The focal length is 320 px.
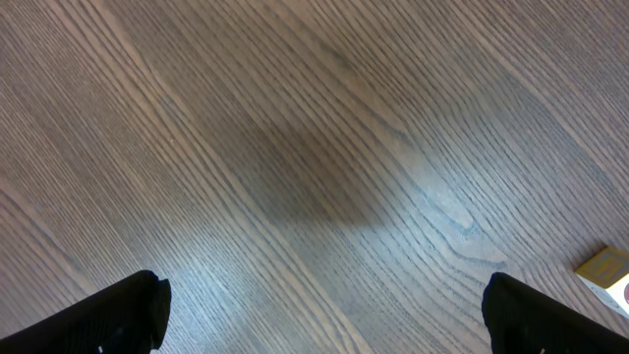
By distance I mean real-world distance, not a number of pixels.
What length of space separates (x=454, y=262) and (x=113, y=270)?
0.281m

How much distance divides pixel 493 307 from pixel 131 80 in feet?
0.937

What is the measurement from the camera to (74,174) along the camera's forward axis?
0.880ft

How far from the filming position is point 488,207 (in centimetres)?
23.5

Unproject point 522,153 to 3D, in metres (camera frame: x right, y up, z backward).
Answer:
(0.149, 0.018, -0.229)

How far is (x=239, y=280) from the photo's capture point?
0.260 meters

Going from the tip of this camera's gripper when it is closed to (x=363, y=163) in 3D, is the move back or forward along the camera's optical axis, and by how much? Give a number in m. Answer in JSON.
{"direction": "forward", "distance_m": 0.147}

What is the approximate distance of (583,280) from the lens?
0.731ft

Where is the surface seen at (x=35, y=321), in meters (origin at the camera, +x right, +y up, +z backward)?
(-0.252, -0.128, -0.284)

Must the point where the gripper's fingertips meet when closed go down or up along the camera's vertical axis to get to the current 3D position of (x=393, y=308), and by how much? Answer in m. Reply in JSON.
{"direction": "down", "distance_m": 0.068}

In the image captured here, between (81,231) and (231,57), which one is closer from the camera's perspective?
(231,57)

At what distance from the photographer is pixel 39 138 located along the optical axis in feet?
0.883

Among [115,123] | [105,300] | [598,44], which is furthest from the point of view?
[115,123]

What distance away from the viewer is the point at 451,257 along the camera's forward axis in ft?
0.789

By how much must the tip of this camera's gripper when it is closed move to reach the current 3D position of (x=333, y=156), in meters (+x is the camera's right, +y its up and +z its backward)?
(0.014, 0.050, -0.149)

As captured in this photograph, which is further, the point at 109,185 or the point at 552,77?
the point at 109,185

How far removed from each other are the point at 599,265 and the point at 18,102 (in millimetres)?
469

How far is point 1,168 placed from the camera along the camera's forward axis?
0.903ft

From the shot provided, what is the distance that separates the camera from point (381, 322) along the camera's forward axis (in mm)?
250

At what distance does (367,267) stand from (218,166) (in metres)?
0.141

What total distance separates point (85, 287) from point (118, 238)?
5.6 cm

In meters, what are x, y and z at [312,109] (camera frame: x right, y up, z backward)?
(-0.003, 0.052, -0.243)

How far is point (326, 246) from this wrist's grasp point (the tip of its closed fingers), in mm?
156

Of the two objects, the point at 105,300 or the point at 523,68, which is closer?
the point at 105,300

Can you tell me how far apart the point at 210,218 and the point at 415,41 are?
0.207m

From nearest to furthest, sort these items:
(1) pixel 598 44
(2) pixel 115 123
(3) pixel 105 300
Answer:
(3) pixel 105 300, (1) pixel 598 44, (2) pixel 115 123

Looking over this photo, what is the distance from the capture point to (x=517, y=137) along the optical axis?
229mm
